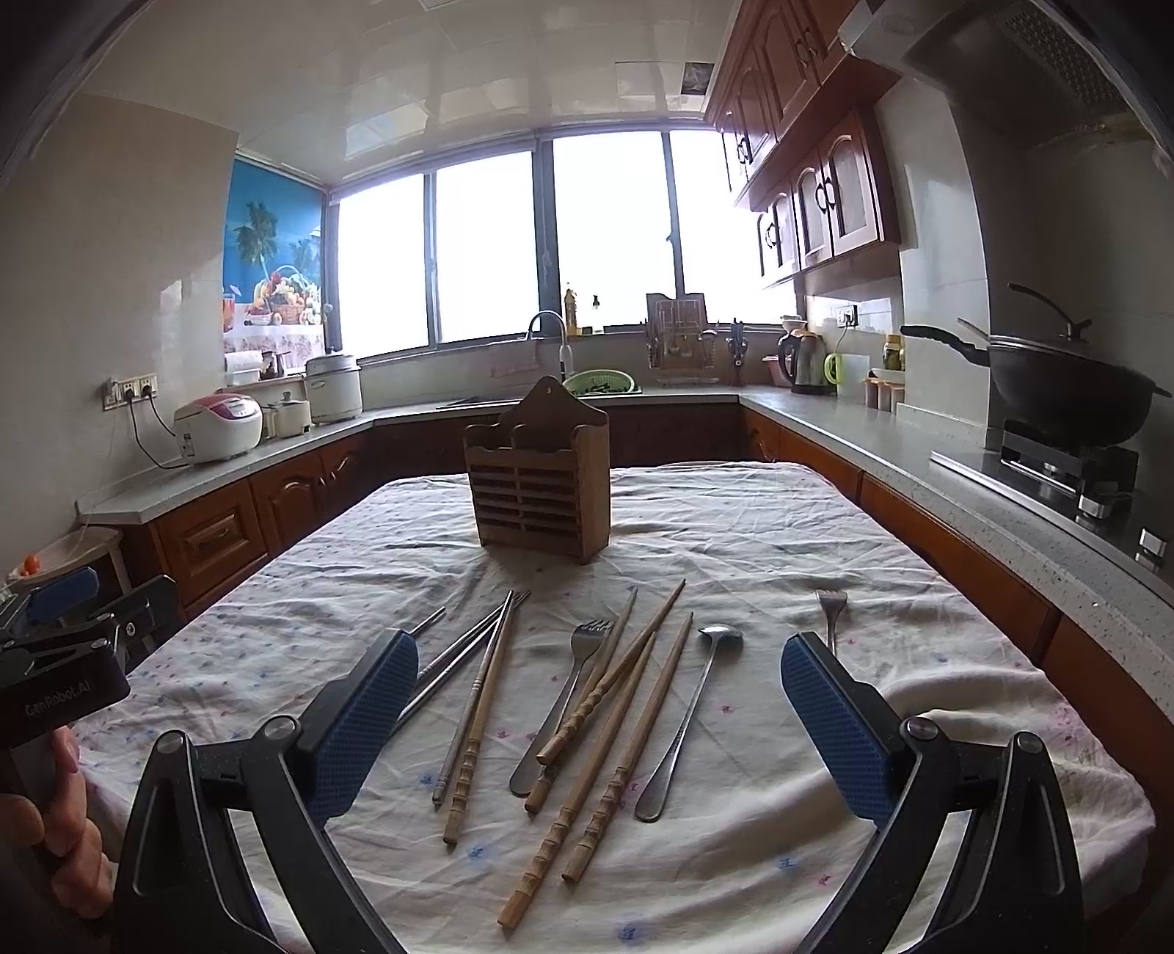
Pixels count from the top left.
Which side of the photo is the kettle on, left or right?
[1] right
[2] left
[1] right
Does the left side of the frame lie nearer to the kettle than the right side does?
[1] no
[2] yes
[1] no
